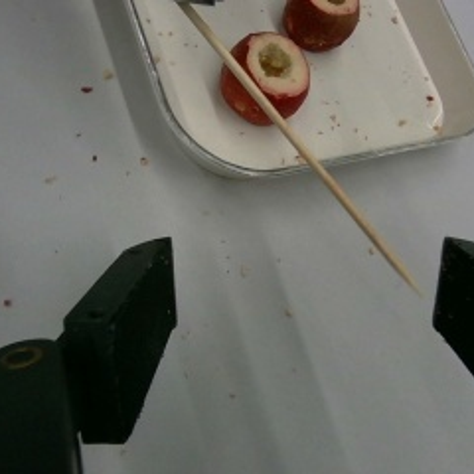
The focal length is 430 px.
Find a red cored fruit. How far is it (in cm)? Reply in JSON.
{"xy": [318, 20], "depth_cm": 16.5}
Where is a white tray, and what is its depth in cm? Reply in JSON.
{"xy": [395, 101], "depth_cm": 19.3}
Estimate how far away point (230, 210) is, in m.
0.147
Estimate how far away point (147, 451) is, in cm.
11.6
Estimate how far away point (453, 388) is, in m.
0.163
